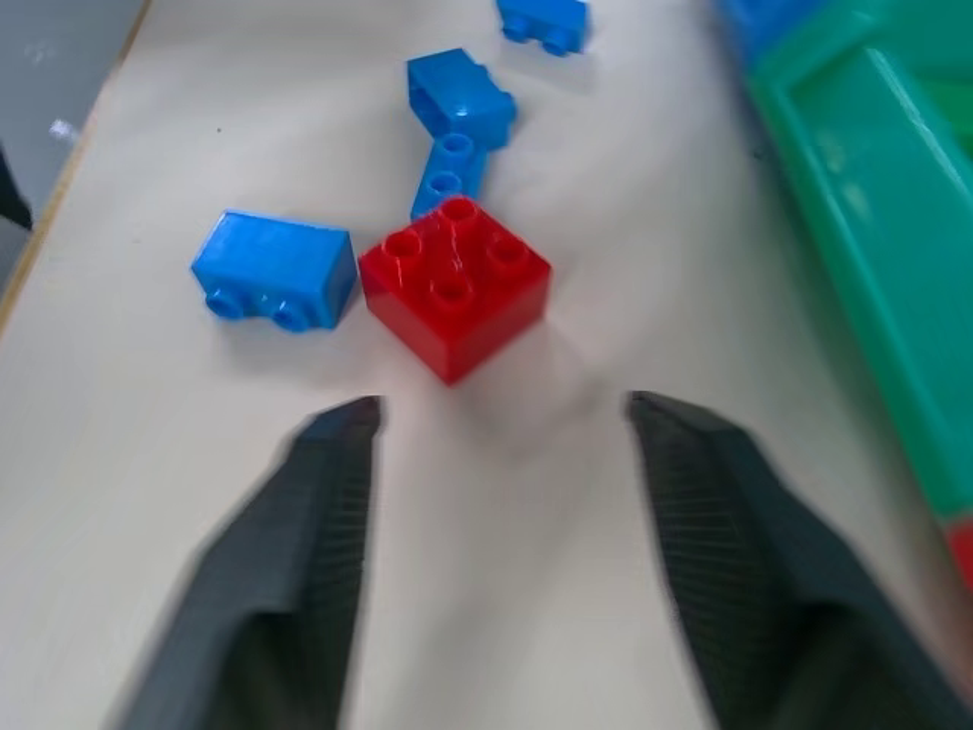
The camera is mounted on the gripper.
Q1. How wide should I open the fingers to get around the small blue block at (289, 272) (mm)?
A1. 23 mm

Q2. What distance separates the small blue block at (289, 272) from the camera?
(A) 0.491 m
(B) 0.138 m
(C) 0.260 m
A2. (B) 0.138 m

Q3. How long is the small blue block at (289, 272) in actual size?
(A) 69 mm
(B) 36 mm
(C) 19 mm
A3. (B) 36 mm

